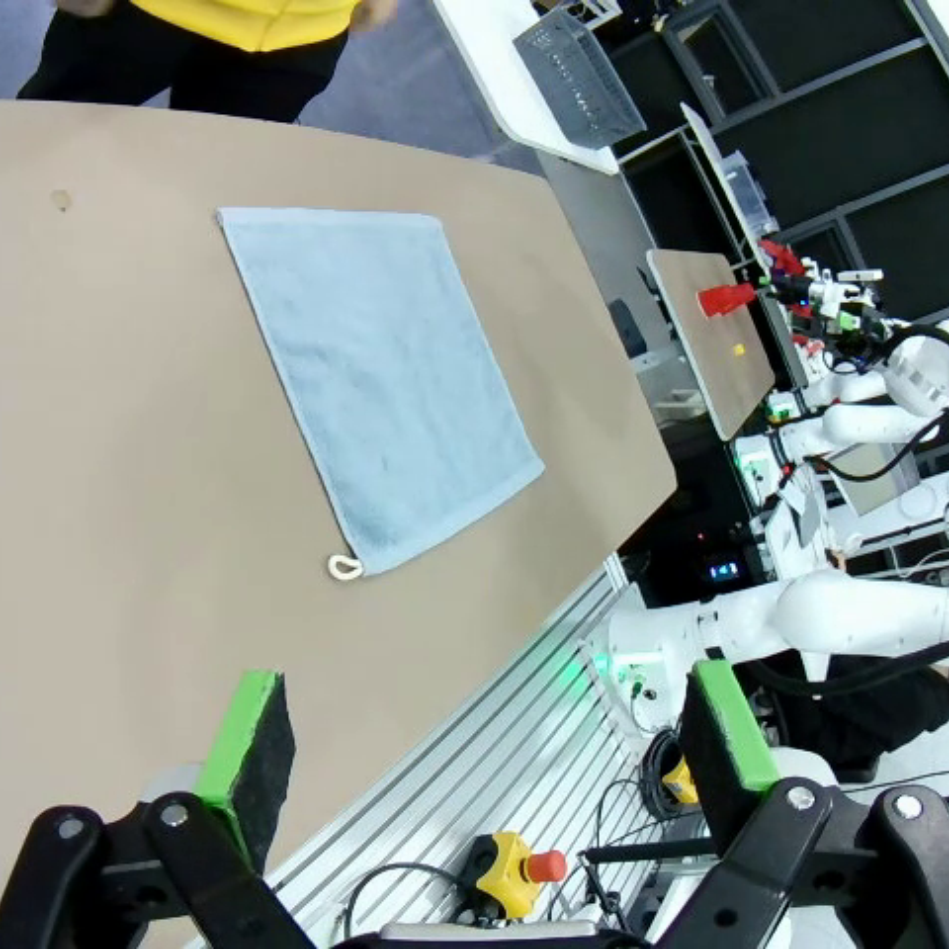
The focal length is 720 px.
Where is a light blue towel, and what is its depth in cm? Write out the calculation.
Pixel: (398, 390)
Edges: (319, 210), (456, 530)
Size in pixels = √((456 - 319)² + (530 - 210)²) = 348 px
Real size ≈ 34.7 cm
Distance = focal length · real size / size in pixels = 720 · 34.7 / 348 = 71.8 cm
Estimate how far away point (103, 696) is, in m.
0.371
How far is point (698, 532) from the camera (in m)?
2.290
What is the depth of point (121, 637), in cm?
39.3
